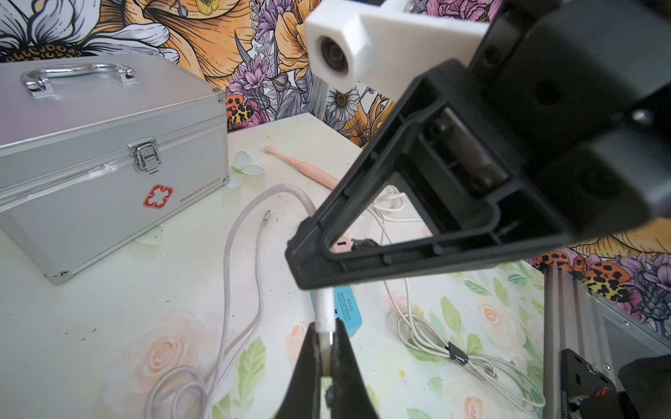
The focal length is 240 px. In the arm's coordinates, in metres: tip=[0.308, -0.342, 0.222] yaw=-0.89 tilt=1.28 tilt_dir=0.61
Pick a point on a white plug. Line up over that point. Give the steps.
White plug: at (324, 311)
Where the gripper would land: (328, 335)
Offset right in the image ~ -0.006 m
Offset up in the image ~ 0.002 m
Image right, in the arm's axes = (cos(yaw), sin(yaw)) = (cos(-0.89), sin(-0.89)) = (0.629, -0.777)
Image up, in the arm's axes = (-sin(yaw), cos(yaw)) = (0.777, 0.629)
Move = offset right * image right + offset up * image up = -0.006 * (0.629, -0.777) + 0.002 * (0.777, 0.629) = (-0.002, 0.006) m
Goal = tip + move = (0.308, -0.342) + (-0.002, 0.006) = (0.306, -0.336) m
Distance to move = sqrt((-0.002)**2 + 0.006**2) = 0.006 m
Lined up before moving (within 0.02 m)? 0.006 < 0.02, so yes
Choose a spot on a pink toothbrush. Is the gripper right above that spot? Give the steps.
Pink toothbrush: at (301, 167)
Where the gripper would land: (328, 335)
Offset right in the image ~ -0.007 m
Offset up in the image ~ 0.392 m
Image right, in the arm's axes = (cos(yaw), sin(yaw)) = (cos(-0.89), sin(-0.89)) = (0.629, -0.777)
Image up, in the arm's axes = (-sin(yaw), cos(yaw)) = (0.777, 0.629)
Move = offset right * image right + offset up * image up = -0.007 * (0.629, -0.777) + 0.392 * (0.777, 0.629) = (0.300, 0.252) m
Goal = tip + move = (0.308, -0.342) + (0.300, 0.252) = (0.608, -0.090) m
Distance to move = sqrt(0.300**2 + 0.252**2) = 0.392 m
Lined up (within 0.02 m)? 0.392 >= 0.02, so no
